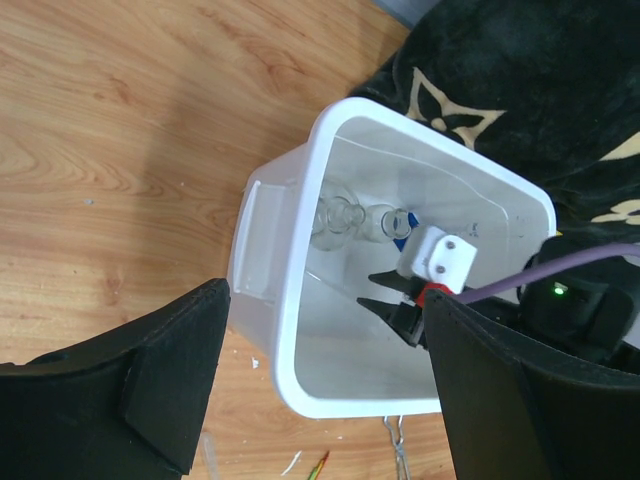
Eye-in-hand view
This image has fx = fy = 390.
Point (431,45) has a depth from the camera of 45 cm.
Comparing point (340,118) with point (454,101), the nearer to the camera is point (340,118).
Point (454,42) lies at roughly 44 cm from the camera.
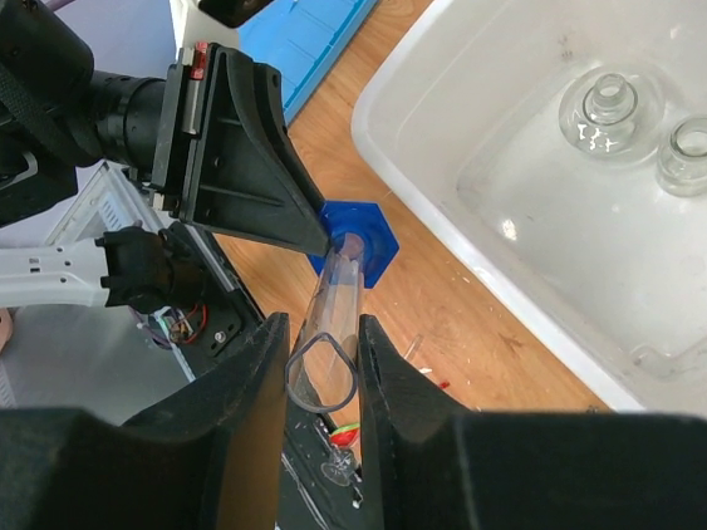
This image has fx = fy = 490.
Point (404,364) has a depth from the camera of 10 cm.
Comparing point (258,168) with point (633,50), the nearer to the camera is point (258,168).
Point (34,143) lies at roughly 29 cm from the camera.
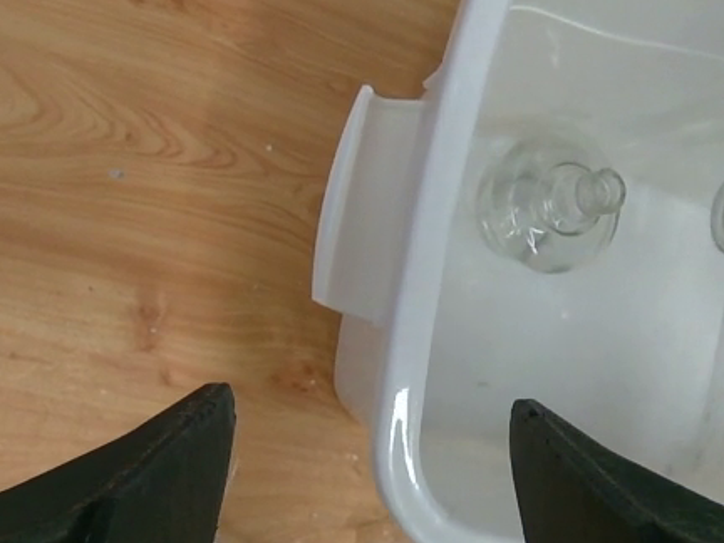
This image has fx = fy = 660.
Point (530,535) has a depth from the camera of 12 cm.
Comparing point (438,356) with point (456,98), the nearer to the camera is point (456,98).
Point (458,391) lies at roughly 40 cm from the camera.
